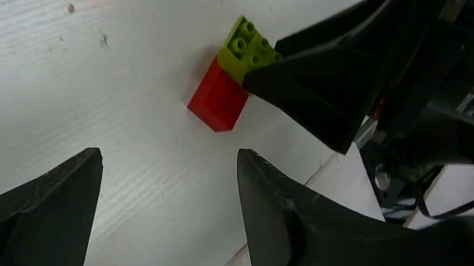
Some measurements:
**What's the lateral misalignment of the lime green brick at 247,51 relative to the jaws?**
1.8 in to the right

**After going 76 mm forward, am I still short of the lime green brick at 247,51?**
yes

